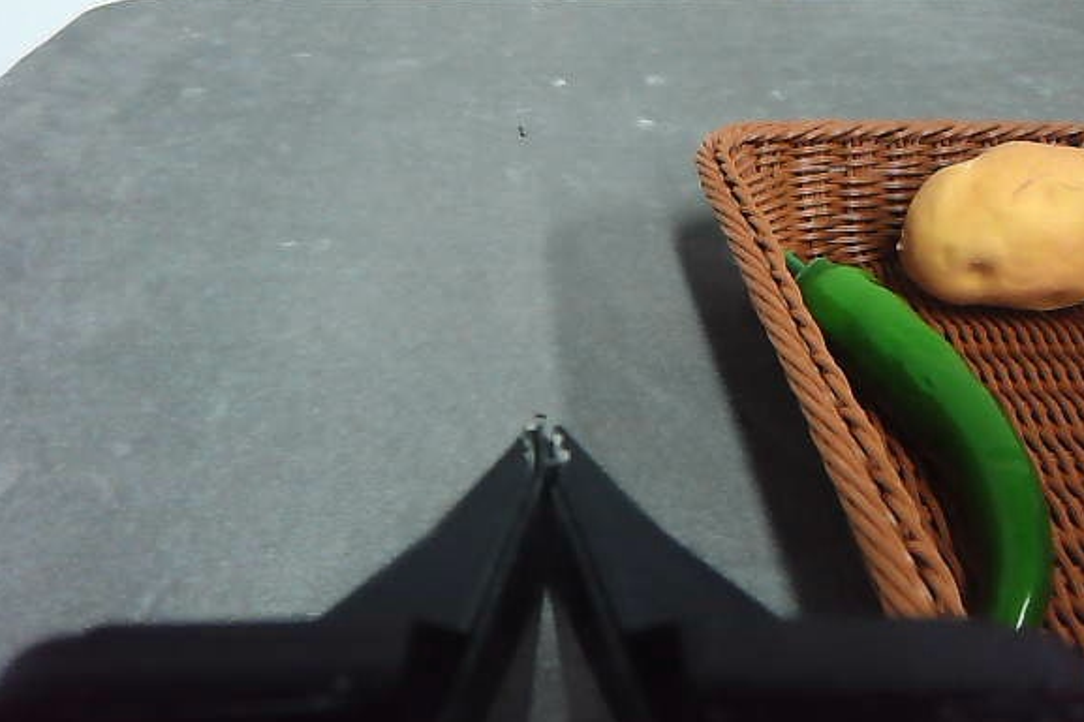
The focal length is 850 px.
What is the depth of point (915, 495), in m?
0.26
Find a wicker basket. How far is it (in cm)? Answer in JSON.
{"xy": [821, 187], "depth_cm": 36.9}
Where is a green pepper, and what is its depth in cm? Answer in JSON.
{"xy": [910, 371], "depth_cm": 26.9}
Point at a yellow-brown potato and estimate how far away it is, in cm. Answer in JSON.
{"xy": [1026, 224], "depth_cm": 30.3}
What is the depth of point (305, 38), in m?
0.63
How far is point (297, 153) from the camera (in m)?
0.47
